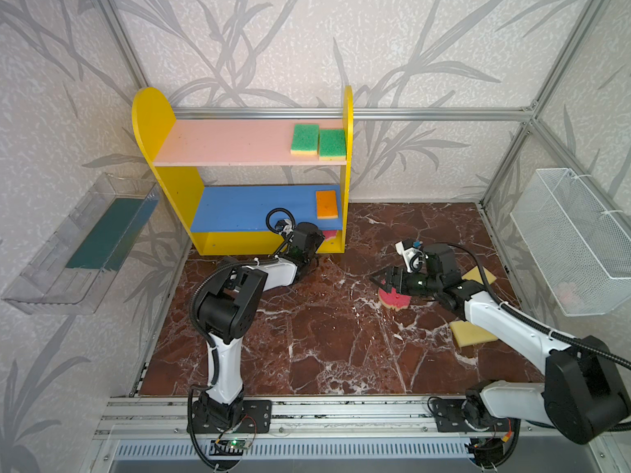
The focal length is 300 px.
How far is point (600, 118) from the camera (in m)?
0.763
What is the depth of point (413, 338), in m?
0.885
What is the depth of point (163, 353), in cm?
86.0
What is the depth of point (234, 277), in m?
0.593
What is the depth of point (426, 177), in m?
1.204
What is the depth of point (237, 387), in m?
0.649
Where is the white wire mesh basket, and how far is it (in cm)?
(596, 270), 62.4 cm
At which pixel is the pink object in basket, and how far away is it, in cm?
(568, 296), 74.4 cm
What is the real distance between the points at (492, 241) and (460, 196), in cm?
23.8
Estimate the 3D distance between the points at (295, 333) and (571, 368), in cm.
65.6
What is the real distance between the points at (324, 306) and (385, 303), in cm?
19.1
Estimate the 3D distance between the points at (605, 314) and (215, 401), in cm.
91.6
